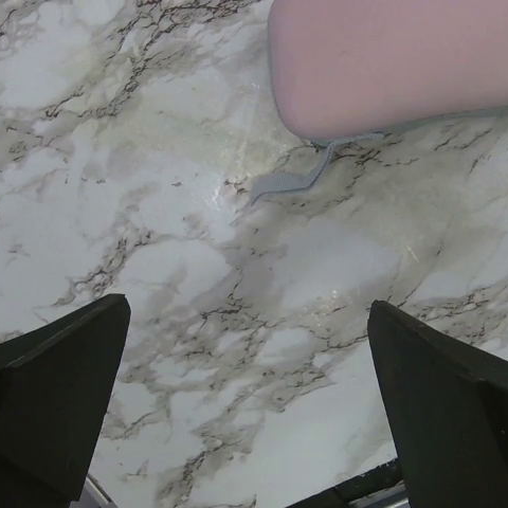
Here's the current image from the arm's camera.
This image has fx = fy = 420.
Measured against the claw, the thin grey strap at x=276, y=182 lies right.
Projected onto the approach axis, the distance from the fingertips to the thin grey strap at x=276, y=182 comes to 4.6 in.
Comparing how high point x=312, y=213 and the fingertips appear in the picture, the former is higher.
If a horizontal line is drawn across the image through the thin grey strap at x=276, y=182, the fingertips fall below it.
